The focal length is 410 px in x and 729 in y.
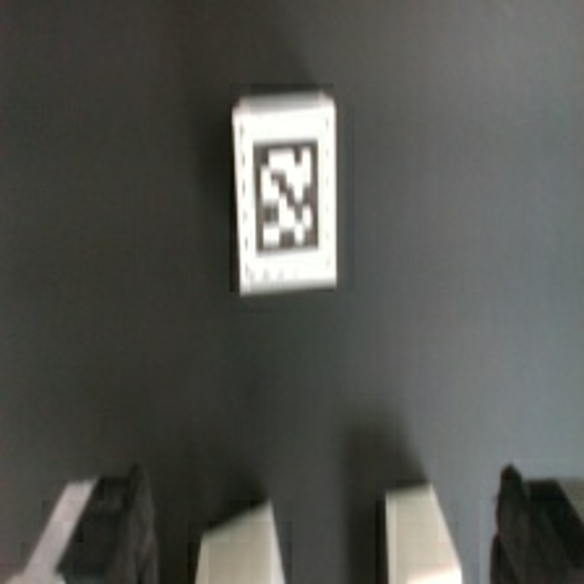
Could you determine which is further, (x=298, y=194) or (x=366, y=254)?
(x=366, y=254)

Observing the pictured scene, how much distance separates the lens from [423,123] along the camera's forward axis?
15.4 centimetres

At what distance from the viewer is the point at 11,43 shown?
0.466ft

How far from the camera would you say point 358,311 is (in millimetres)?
165

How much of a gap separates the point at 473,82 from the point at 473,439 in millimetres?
83

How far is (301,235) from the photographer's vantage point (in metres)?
0.13

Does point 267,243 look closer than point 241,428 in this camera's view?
Yes

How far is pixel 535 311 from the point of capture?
6.63 inches

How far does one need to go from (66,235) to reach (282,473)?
0.10 meters

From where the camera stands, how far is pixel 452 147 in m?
0.16

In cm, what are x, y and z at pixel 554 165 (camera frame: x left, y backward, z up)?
(-9.9, -15.9, 2.6)

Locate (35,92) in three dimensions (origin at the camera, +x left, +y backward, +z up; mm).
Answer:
(92, -145, 39)

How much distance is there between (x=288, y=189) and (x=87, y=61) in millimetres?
78

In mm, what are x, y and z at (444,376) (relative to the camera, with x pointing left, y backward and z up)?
(-61, -171, -21)

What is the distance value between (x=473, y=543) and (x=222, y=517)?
0.11 metres

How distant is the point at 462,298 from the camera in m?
0.17

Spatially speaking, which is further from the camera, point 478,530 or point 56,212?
point 478,530

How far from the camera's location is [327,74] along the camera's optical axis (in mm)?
150

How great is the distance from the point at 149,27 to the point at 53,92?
0.04m

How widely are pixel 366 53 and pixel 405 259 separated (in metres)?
0.05

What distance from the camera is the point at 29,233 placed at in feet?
0.50

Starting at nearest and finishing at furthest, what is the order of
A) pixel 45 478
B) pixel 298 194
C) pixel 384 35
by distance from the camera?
pixel 298 194 → pixel 384 35 → pixel 45 478

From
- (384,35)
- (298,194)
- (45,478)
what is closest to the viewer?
(298,194)
